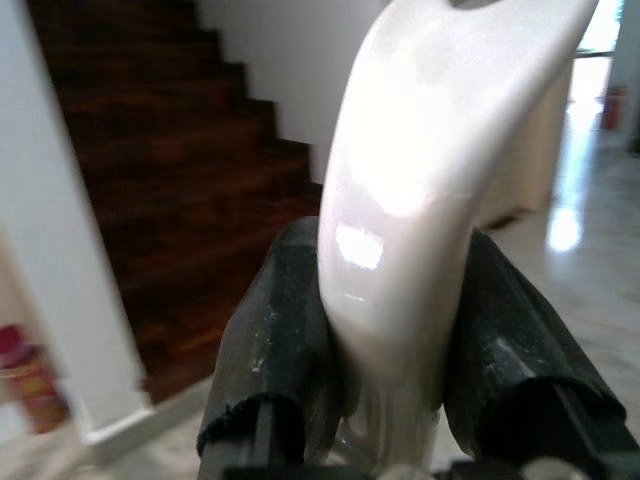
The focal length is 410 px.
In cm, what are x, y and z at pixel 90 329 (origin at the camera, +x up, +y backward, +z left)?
(-20.9, -86.7, 50.1)

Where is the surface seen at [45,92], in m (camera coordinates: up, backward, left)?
(0.270, -0.771, 0.531)

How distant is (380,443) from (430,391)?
0.042 ft

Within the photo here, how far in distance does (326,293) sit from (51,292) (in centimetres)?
93.9

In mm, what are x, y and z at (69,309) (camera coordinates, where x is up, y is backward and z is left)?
(-160, -838, 528)

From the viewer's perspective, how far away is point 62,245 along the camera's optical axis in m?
0.811

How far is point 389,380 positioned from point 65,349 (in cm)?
98.6

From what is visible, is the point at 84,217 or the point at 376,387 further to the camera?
the point at 84,217

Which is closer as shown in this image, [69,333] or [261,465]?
[261,465]

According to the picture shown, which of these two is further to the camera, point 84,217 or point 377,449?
point 84,217

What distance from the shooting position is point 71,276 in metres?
0.827

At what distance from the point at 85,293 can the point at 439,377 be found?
94.4 centimetres

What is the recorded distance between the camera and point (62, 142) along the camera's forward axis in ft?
2.594

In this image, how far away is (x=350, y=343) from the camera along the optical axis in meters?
0.062

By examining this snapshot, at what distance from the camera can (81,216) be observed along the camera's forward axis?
0.818 meters

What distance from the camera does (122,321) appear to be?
908 mm

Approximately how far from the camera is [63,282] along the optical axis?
2.695 feet

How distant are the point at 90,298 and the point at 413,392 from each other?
945mm

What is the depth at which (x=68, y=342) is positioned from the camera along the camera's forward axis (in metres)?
0.849

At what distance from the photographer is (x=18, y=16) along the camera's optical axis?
74.6cm

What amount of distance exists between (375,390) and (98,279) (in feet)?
3.050
